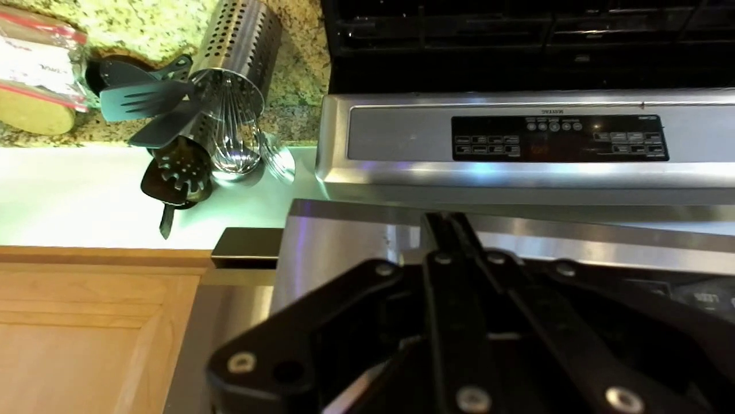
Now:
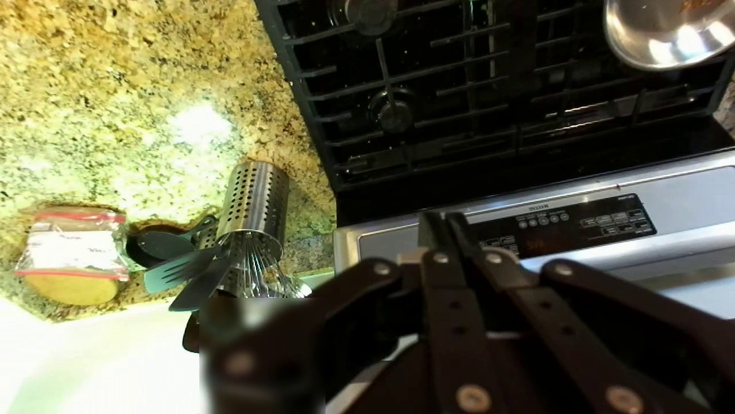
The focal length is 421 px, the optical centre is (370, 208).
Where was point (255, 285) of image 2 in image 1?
[228, 138]
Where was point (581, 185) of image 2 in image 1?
[604, 96]
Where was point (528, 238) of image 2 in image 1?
[533, 143]
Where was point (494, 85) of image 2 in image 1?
out of view
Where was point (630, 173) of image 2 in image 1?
[659, 93]
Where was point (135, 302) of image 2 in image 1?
[93, 139]
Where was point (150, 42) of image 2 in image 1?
out of view
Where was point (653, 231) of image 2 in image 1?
[666, 157]
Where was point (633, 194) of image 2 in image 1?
[656, 115]
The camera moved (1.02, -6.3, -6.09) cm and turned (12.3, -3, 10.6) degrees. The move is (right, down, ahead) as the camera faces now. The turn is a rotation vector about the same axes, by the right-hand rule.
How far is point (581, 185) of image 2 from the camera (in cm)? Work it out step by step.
Same point in image 1: (604, 96)
Lens distortion: small
With the camera's turn undone = (604, 96) rotated by (-12.3, 3, -10.6) degrees = (606, 145)
Shift in y = 145 - 185 = -40 px
Pixels from centre = 145 - 208 = -63 px
Depth = (focal length * move down - pixels from centre * move ahead) / shift = (421 * (-6.3) - (-63) * (-6.09)) / (-40) = (-2652.3 - 383.67) / (-40) = -3035.97 / (-40) = 75.9 cm
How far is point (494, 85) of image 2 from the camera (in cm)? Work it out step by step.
Same point in image 1: out of view, so can't triangulate
Depth by eye ≈ 73.0 cm
